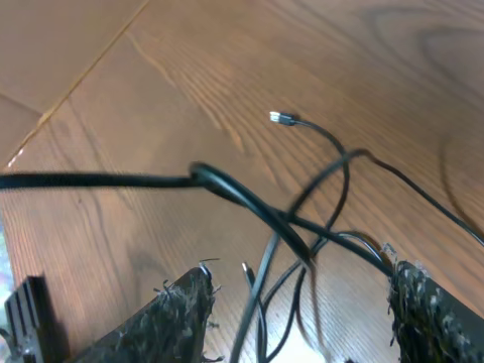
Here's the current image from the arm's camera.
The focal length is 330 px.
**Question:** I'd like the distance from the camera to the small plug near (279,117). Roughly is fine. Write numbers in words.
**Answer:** forty-three centimetres

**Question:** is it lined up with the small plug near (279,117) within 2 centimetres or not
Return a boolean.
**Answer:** false

